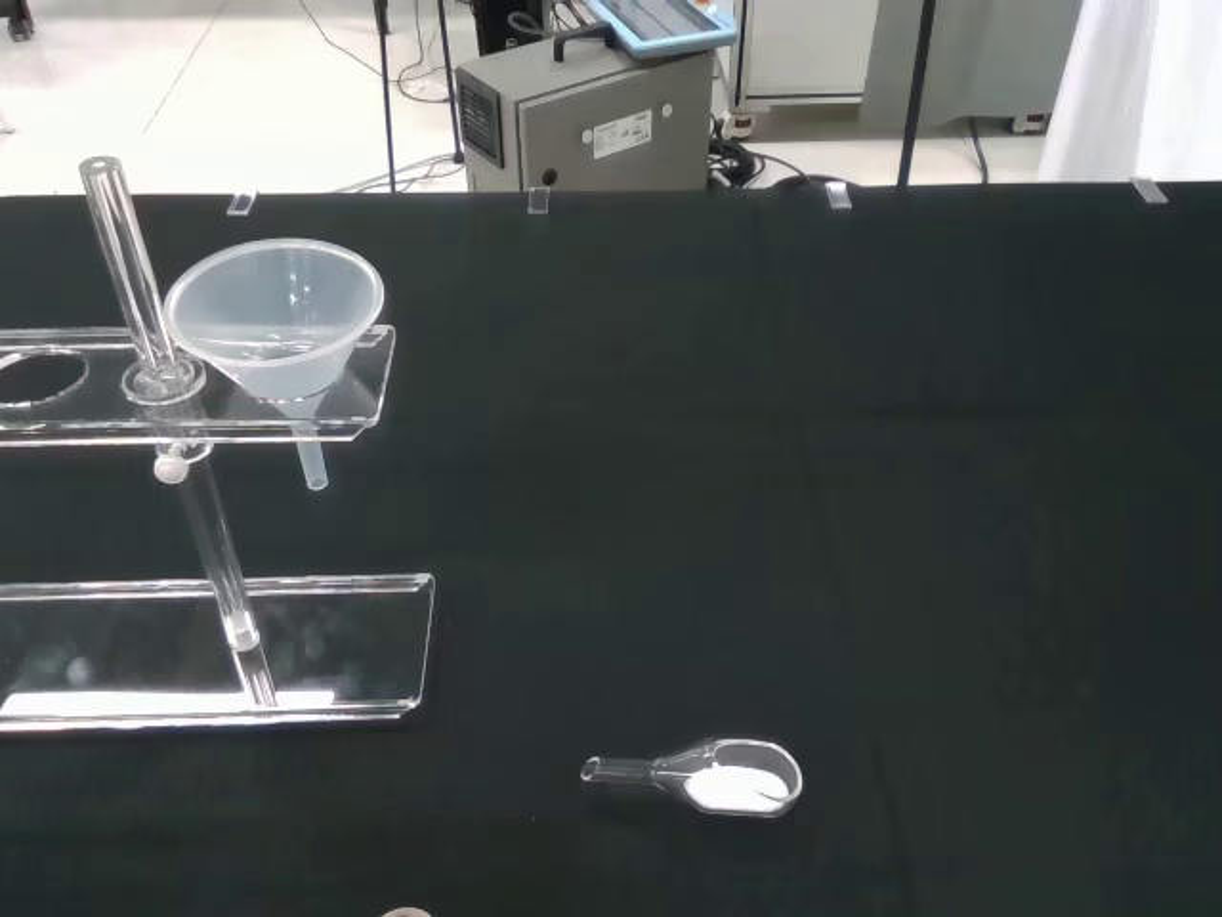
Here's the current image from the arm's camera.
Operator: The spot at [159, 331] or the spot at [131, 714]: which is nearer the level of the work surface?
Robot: The spot at [131, 714] is lower.
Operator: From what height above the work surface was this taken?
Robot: The camera is at 49.1 cm.
